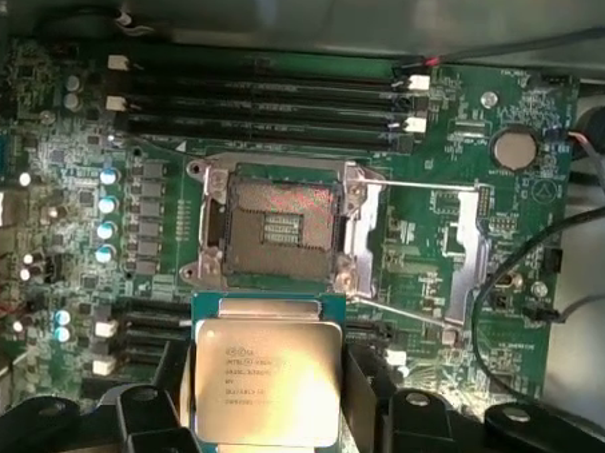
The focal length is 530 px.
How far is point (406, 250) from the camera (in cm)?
27.7
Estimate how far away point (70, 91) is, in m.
0.283
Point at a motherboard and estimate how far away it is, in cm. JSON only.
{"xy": [68, 214], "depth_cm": 28.9}
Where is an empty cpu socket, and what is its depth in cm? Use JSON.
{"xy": [274, 222], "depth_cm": 27.5}
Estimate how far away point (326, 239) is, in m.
0.274
